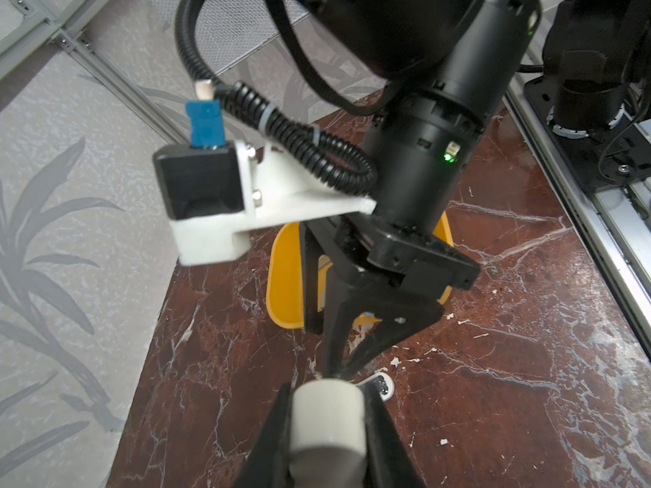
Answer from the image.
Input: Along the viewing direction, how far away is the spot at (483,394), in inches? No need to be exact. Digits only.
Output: 11
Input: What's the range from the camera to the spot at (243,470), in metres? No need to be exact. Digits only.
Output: 0.06
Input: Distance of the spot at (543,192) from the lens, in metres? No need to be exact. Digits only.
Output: 0.33
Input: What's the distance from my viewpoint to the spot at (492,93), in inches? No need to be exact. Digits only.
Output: 5
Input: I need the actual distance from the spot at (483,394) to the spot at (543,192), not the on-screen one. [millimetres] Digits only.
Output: 237
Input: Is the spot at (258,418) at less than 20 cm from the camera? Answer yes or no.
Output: no
